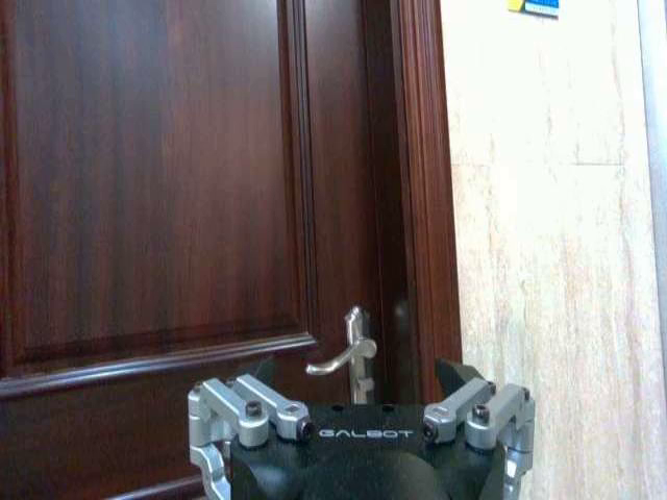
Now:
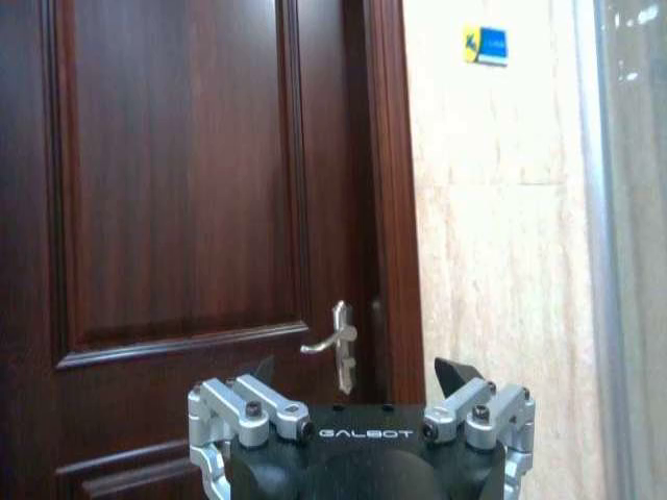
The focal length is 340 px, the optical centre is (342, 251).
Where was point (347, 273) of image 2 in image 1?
[363, 272]
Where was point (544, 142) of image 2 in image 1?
[602, 112]
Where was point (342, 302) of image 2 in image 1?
[357, 309]
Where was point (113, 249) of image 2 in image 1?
[65, 243]
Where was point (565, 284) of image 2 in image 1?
[627, 286]
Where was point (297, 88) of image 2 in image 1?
[302, 43]
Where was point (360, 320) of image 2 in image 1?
[379, 331]
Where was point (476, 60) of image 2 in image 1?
[522, 10]
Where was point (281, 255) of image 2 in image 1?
[282, 251]
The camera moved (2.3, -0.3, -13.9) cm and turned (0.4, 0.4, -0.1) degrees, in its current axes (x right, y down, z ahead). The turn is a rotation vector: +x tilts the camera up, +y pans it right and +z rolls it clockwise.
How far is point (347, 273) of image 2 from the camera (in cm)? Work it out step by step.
In image 1: (363, 272)
Lens distortion: small
Corrected for the turn = (363, 272) rotated by (-0.4, -0.4, 0.1) degrees = (361, 274)
Shift in x = 361 − 347 = 14 px
Pixels from centre = 361 − 342 = 19 px
Depth = (focal length × move right − pixels from centre × move ahead) ÷ shift = (340 × 2.3 − 19 × (-13.9)) ÷ 14 = (782 − (-264.1)) ÷ 14 = 1046.1 ÷ 14 = 74.7 cm
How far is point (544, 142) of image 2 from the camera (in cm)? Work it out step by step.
In image 1: (602, 112)
Lens distortion: small, but non-square pixels can throw off triangulation
Depth by eye ≈ 81.2 cm
